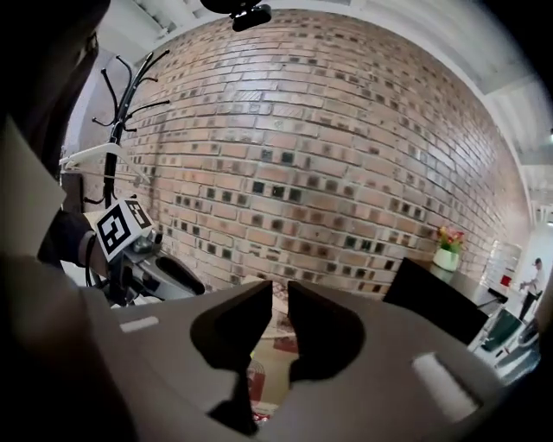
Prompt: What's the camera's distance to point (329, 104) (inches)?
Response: 14.9

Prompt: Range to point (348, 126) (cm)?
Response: 38.5

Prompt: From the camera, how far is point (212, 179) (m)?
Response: 0.490

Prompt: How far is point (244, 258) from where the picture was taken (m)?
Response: 0.528

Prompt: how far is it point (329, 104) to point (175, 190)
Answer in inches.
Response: 29.9

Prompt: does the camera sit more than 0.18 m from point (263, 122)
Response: Yes

